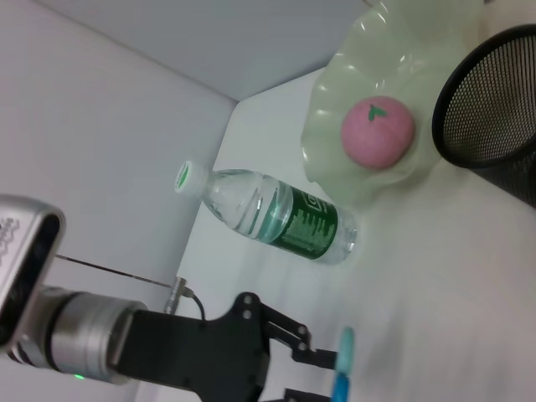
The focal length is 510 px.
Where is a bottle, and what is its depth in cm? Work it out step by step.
Position in the image: (269, 211)
Edges: (177, 178), (355, 241)
Span in the image = sqrt((355 - 177)^2 + (241 - 178)^2) = 189 px
True span ≈ 18.0 cm
Distance from the camera = focal length * true span / span in the image = 510 * 18.0 / 189 = 48.6 cm
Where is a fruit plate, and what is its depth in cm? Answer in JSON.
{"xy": [400, 52], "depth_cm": 51.2}
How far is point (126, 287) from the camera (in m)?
0.86
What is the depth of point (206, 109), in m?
0.89
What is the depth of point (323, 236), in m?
0.47
